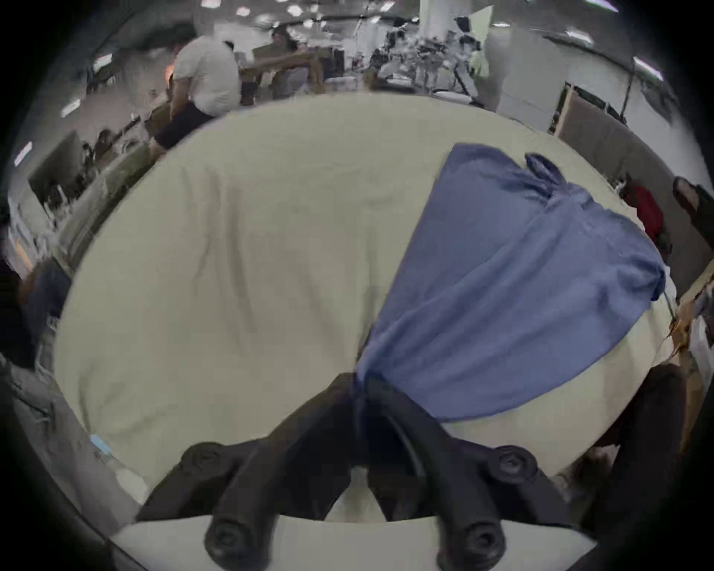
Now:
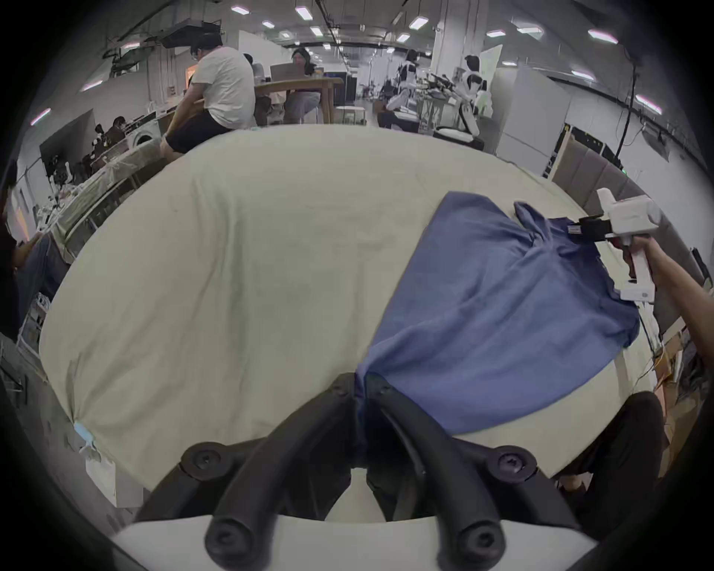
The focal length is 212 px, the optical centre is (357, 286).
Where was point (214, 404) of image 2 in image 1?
[228, 404]
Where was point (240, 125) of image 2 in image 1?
[228, 111]
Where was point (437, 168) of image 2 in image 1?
[441, 125]
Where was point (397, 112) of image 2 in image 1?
[390, 79]
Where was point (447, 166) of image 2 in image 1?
[452, 123]
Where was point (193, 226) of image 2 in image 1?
[188, 215]
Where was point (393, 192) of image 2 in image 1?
[400, 150]
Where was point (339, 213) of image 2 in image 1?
[344, 177]
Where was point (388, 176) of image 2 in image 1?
[391, 135]
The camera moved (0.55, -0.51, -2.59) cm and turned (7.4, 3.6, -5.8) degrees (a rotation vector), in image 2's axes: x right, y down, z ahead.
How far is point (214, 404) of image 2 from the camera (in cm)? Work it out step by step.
Match in image 1: (228, 404)
Lens distortion: too large to triangulate
Estimated depth ≈ 12.5 cm
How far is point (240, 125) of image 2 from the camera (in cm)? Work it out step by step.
Match in image 1: (228, 111)
Lens distortion: too large to triangulate
Estimated depth ≈ 98.6 cm
